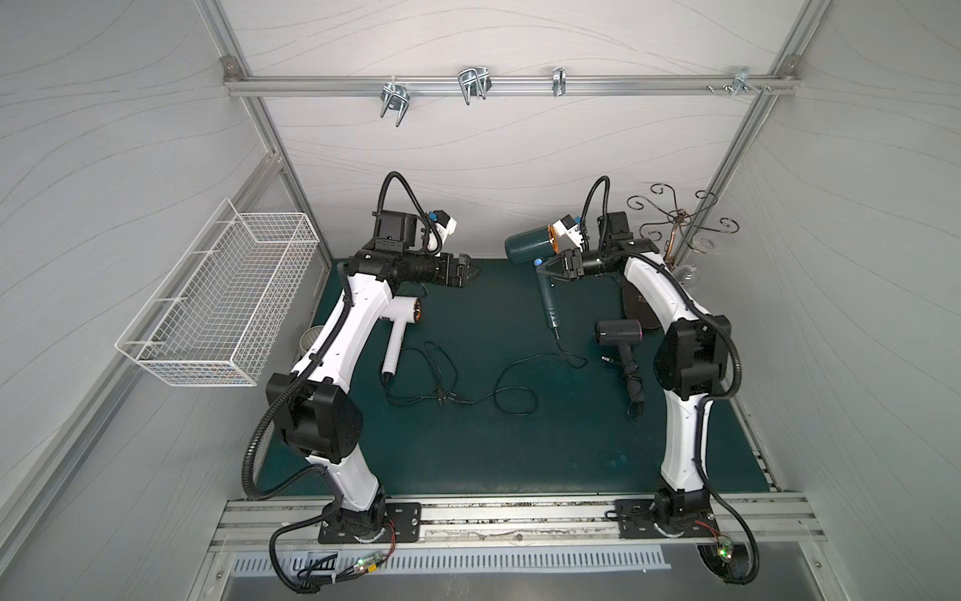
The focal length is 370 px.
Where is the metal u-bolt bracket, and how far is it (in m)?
(475, 81), 0.789 m
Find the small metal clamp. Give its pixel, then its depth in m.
(558, 83), 0.803 m
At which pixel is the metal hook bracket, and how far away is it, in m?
(399, 95), 0.810 m
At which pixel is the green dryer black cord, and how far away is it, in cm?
(452, 403), 91.4 cm
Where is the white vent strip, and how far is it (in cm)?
(297, 562), 71.2 cm
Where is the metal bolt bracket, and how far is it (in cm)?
(742, 81), 78.2 cm
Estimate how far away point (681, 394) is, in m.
0.594
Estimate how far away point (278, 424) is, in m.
0.475
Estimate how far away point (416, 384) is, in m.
0.952
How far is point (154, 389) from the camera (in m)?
0.577
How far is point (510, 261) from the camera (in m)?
0.857
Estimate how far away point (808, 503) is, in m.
0.777
